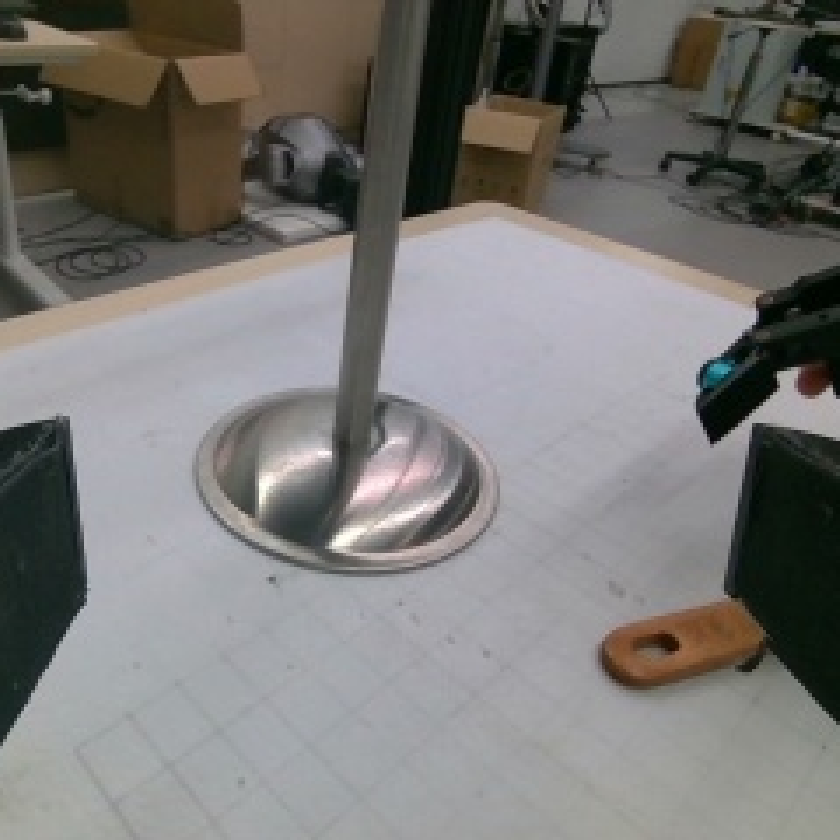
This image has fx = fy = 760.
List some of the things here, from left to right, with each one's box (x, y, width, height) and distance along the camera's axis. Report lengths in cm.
- cardboard box: [42, 0, 217, 234], 224.7 cm
- shiny metal bowl: [196, 392, 301, 182], 36.4 cm
- metal pole: [332, 0, 98, 472], 27.9 cm
- cardboard box: [452, 94, 115, 116], 265.1 cm
- metal pole: [528, 0, 36, 102], 343.3 cm
- brown wooden handle: [602, 598, 164, 88], 29.0 cm
- office chair: [658, 24, 119, 168], 345.0 cm
- cardboard box: [668, 14, 56, 77], 458.1 cm

